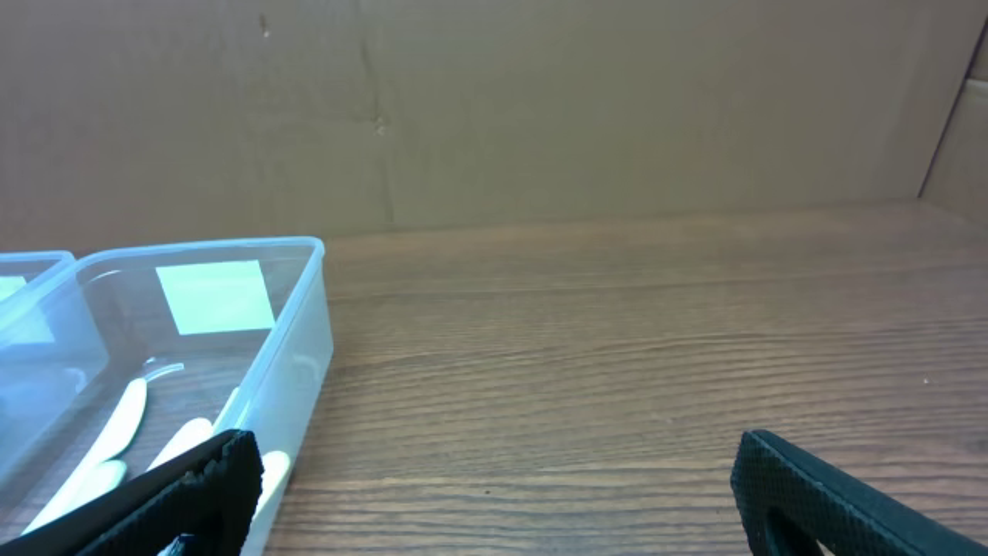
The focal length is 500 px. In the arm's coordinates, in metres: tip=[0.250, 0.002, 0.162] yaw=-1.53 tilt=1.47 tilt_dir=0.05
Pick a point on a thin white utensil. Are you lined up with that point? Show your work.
Thin white utensil: pixel (118, 433)
Where the gripper would land if it went straight down: below the image
Gap right in the image ≈ -0.267 m
Gap up in the image ≈ 0.173 m
Image right, in the arm's axes = (cos(yaw), sin(yaw)) = (cos(-1.53), sin(-1.53)) = (0.041, -0.999)
Image up, in the arm's axes = (-sin(yaw), cos(yaw)) = (0.999, 0.041)
Move = gap right * image right + gap up * image up = -0.267 * (0.041, -0.999) + 0.173 * (0.999, 0.041) = (0.162, 0.274) m
Target = tip + move = (0.250, 0.002) + (0.162, 0.274) = (0.412, 0.276) m
Length of the move = sqrt(0.162^2 + 0.274^2) = 0.318 m
Lined up (within 0.02 m)? 0.318 >= 0.02, so no
